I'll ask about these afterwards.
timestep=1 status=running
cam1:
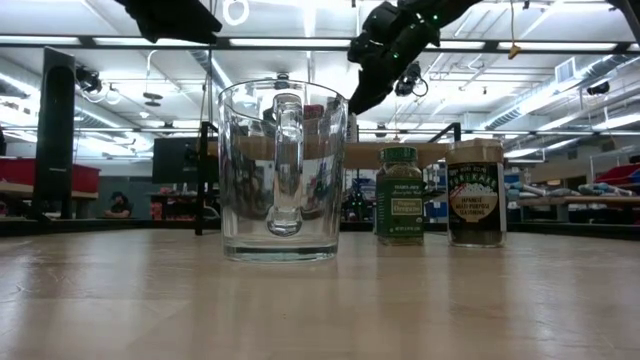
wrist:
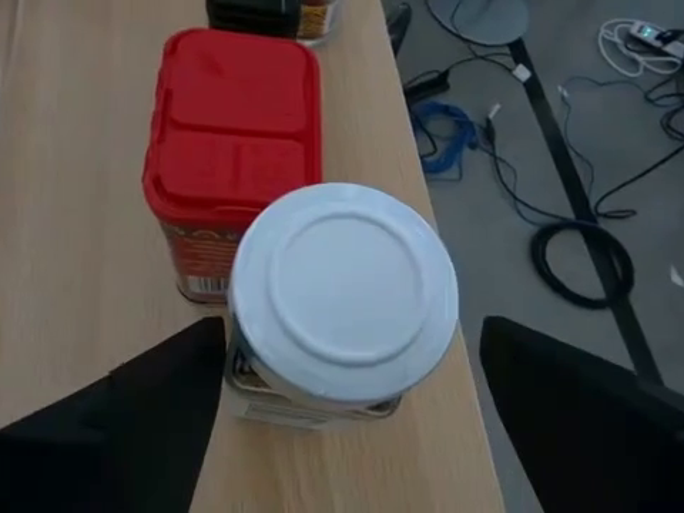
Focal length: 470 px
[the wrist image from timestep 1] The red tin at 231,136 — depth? 129 mm
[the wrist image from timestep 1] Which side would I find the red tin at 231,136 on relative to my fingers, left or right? left
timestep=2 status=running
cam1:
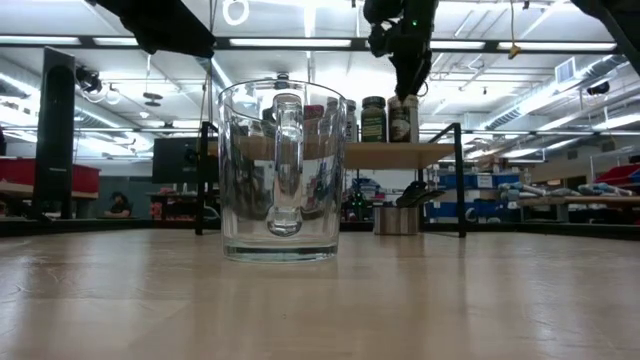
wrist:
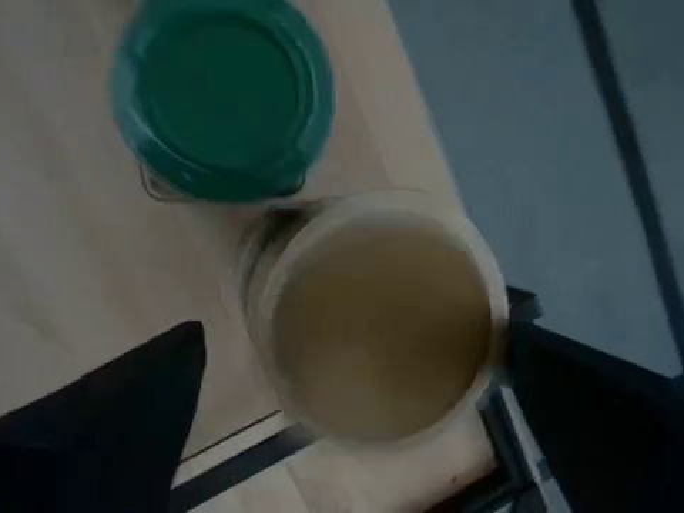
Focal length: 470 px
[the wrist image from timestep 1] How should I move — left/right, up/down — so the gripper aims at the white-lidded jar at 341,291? left 5 mm, up 19 mm
